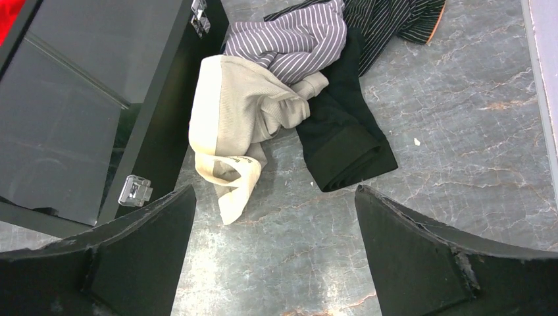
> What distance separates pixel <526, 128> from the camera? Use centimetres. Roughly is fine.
35 centimetres
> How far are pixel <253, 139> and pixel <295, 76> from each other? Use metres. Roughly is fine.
0.09 metres
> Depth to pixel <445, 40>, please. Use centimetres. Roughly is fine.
39 centimetres
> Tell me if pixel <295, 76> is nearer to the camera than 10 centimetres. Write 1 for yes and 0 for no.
0
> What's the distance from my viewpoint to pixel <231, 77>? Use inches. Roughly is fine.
13 inches
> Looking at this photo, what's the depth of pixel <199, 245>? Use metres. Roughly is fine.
0.36 metres
